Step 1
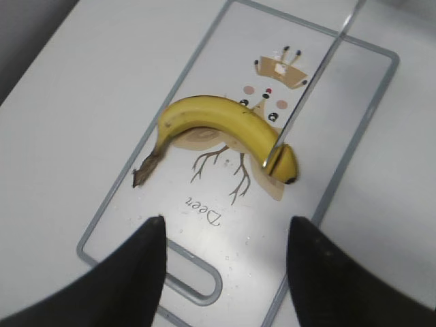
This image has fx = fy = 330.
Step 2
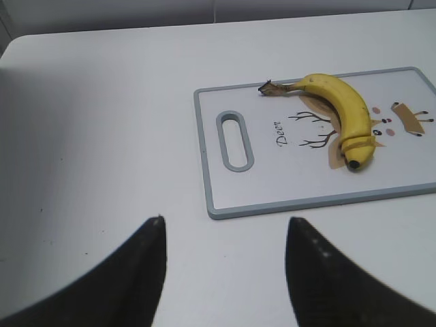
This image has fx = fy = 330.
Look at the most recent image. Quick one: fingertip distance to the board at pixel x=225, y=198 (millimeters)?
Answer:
About 275 mm.
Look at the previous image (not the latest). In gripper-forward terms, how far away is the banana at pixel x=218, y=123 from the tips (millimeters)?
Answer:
About 247 mm.
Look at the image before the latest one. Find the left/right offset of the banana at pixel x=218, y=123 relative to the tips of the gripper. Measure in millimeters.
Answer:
Left 5 mm.
